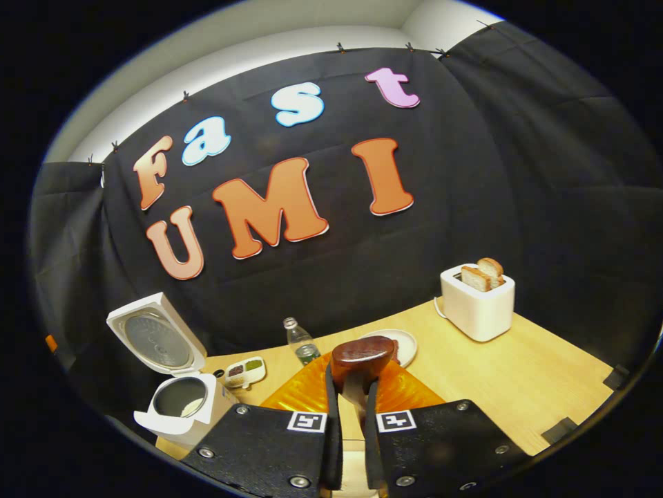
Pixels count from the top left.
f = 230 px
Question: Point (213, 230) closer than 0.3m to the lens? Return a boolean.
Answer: False

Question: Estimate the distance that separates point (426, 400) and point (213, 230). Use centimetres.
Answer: Roughly 84.8cm in a straight line.

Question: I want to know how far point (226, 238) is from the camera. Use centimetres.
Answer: Roughly 75.4cm.

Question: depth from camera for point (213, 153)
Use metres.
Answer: Approximately 0.695m.

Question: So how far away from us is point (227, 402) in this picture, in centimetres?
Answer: The camera is 34.5cm from point (227, 402).

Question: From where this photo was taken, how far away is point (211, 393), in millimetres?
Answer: I'd estimate 319mm.

